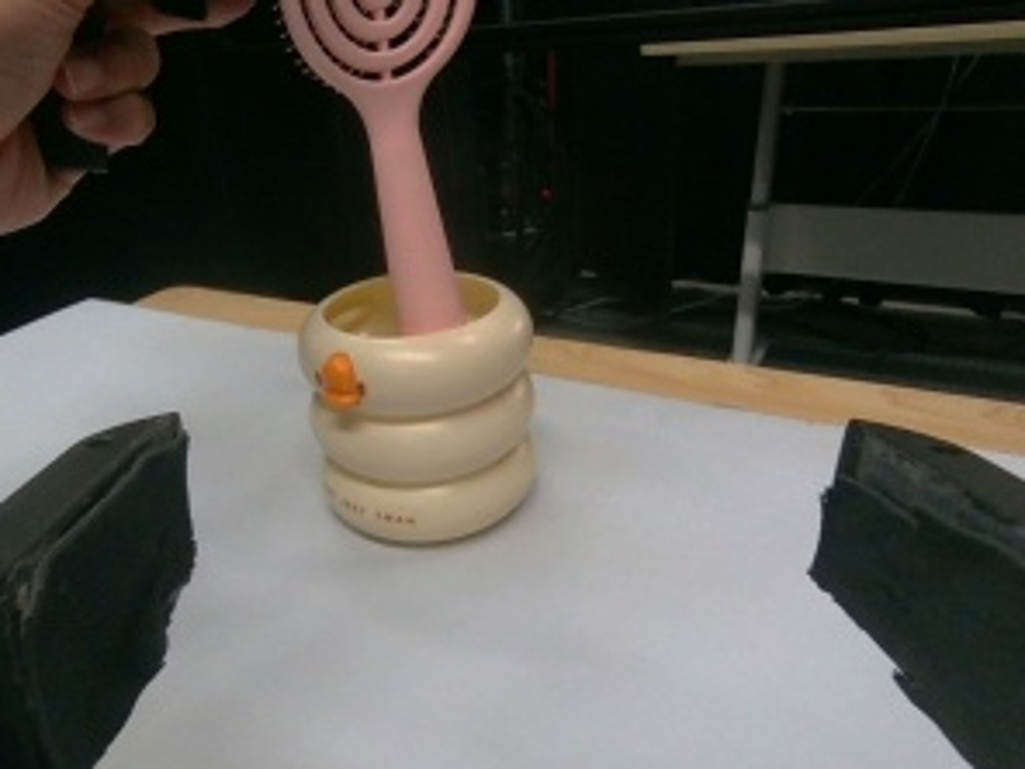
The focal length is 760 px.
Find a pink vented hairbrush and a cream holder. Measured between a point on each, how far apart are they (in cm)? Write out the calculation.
Pink vented hairbrush: pixel (375, 43), depth: about 27.7 cm
Cream holder: pixel (427, 400), depth: about 29.7 cm
Offset across the image: about 13.3 cm
Depth offset = 29.7 - 27.7 = 2.0 cm
Straight-line distance = sqrt(offset across the image^2 + depth offset^2) = sqrt(13.3^2 + 2.0^2) = 13.4 cm
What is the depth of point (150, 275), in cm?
116.3
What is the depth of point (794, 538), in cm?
31.6
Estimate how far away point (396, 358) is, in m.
0.292
